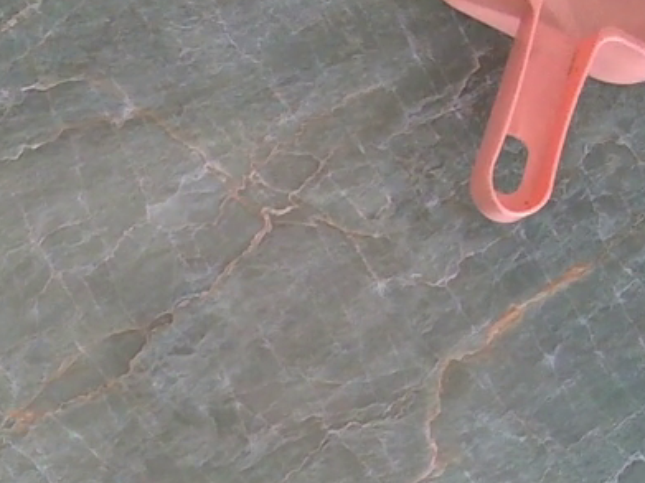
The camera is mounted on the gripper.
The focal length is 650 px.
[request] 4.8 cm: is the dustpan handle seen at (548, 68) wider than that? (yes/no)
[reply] no
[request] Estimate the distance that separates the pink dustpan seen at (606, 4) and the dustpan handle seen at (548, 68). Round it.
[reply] 6 cm
